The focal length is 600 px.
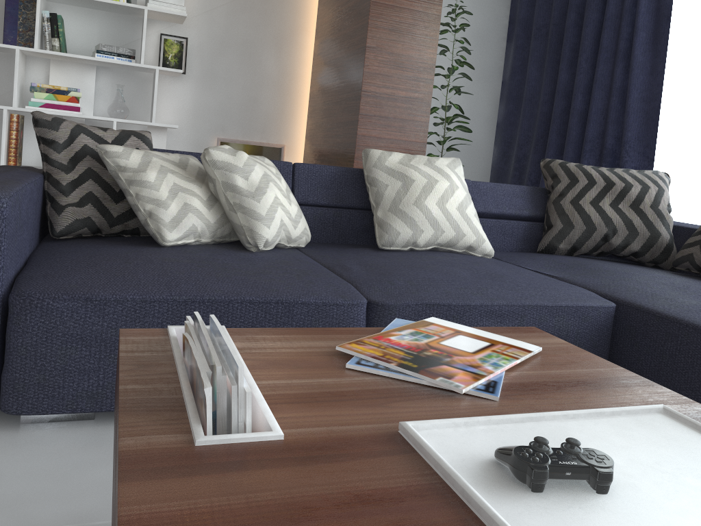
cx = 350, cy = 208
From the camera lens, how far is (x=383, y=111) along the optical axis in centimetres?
352

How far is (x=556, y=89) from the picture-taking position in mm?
4274

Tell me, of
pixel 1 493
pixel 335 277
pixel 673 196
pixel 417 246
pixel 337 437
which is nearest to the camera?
pixel 337 437

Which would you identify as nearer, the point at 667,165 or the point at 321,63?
the point at 667,165

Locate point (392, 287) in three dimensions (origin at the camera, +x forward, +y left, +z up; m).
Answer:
(1.68, -0.12, -0.22)

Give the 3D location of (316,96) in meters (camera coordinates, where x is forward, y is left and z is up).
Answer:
(4.25, 0.24, 0.79)

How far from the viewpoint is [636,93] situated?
3657 millimetres

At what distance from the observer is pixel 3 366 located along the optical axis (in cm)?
135

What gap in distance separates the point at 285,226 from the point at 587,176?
147 centimetres

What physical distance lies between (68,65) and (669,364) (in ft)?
12.4

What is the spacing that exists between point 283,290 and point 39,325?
543 millimetres

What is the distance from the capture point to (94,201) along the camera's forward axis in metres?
1.88

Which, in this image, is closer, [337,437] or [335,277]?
[337,437]

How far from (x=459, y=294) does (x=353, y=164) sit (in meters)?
1.89

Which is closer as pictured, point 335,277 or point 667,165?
point 335,277

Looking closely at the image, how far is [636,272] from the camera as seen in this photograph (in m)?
2.17

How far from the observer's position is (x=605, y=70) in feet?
12.8

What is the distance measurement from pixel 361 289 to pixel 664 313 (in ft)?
2.87

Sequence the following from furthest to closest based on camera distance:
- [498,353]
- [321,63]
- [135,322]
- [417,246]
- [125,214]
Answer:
[321,63] → [417,246] → [125,214] → [135,322] → [498,353]

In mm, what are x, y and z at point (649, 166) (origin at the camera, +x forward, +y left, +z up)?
(3570, -1764, 253)

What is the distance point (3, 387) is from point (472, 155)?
4.15m

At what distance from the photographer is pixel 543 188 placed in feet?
9.46

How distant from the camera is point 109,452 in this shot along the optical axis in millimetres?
1235
